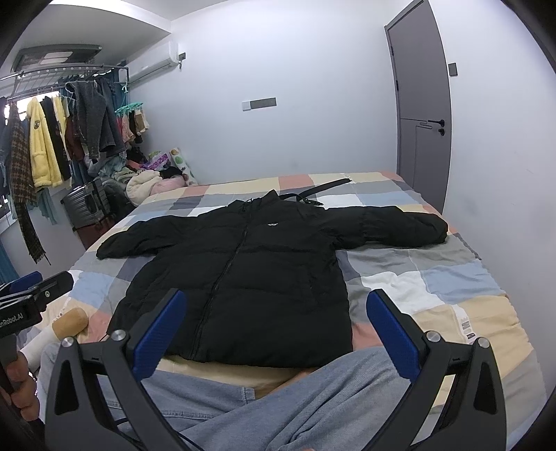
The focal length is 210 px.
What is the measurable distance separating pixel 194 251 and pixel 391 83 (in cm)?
225.1

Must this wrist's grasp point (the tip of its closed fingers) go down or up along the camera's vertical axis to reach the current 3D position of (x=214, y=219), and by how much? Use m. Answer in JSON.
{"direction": "up", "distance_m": 0.076}

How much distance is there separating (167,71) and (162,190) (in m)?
1.38

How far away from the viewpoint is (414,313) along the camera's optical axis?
335 mm

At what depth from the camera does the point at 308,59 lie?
60.58 inches

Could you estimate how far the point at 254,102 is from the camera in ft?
5.98

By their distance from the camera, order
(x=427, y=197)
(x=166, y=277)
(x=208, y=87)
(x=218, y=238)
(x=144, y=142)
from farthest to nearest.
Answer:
(x=144, y=142), (x=208, y=87), (x=427, y=197), (x=218, y=238), (x=166, y=277)

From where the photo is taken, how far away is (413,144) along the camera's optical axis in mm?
1509

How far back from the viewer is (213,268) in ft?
1.63

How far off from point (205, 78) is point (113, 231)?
1.74m

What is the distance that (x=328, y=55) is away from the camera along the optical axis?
4.884 feet

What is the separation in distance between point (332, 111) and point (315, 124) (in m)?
0.22

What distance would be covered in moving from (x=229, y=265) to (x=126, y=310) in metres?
0.28

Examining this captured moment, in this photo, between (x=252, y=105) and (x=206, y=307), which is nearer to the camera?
(x=206, y=307)

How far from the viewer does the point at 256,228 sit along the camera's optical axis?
665 mm

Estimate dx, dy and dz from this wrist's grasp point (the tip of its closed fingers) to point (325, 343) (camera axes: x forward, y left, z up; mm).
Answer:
(151, -71, -132)

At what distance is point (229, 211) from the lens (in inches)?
32.19

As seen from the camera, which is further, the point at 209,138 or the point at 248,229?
the point at 209,138

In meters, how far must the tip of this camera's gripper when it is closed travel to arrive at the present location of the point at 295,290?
0.28

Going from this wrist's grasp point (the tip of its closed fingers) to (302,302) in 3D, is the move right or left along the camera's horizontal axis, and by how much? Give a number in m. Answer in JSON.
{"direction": "right", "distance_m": 0.045}

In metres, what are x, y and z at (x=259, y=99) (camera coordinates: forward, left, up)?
(1.806, 0.167, 1.271)

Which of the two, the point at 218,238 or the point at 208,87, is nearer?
the point at 218,238

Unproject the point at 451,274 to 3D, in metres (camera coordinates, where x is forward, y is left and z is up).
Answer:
(0.391, -0.433, -0.112)

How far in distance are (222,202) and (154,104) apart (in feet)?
6.13

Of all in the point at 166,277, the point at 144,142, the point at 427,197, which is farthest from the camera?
the point at 144,142

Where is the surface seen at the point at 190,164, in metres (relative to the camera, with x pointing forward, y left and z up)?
(2.201, 0.974, 0.735)

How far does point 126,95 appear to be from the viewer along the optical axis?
5.396ft
